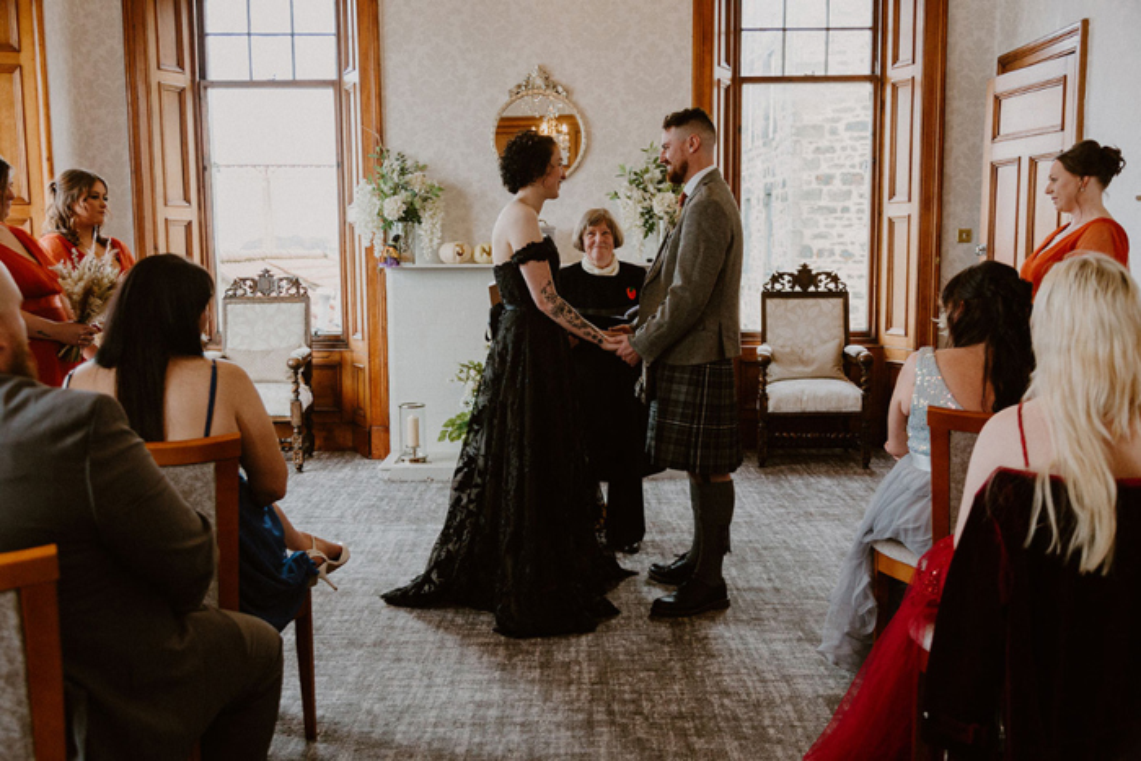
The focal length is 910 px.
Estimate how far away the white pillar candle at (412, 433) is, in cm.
541.0
